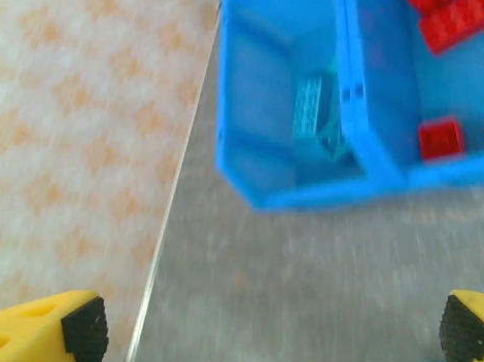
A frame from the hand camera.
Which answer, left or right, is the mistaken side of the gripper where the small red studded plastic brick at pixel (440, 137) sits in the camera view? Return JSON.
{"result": "left"}

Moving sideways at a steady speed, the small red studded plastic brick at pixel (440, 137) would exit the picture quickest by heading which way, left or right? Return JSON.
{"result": "right"}

